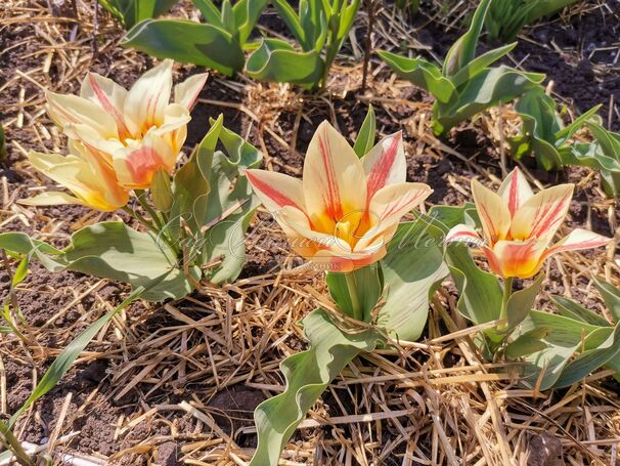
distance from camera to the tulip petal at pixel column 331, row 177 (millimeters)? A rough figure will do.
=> 550 mm.
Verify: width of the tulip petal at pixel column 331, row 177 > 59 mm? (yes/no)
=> No.
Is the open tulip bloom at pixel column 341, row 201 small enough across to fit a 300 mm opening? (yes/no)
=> Yes.
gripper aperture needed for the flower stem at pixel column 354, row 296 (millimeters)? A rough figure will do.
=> 5 mm.
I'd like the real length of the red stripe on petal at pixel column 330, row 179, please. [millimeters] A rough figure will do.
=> 54 mm.
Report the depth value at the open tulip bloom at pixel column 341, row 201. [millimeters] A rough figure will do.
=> 554 mm.
